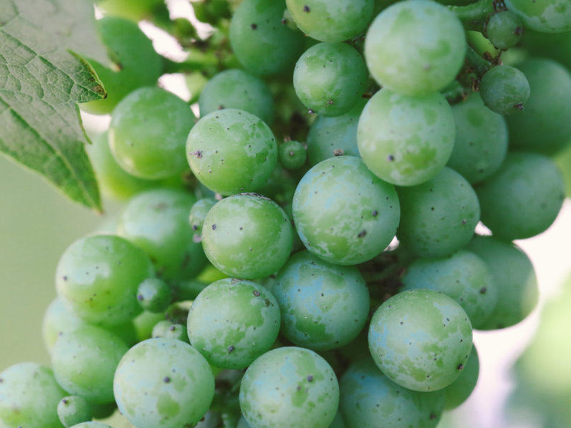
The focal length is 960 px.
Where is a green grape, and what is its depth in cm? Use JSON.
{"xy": [345, 211], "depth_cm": 11.9}
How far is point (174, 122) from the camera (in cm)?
14.1
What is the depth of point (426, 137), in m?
0.113
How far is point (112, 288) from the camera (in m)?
0.135
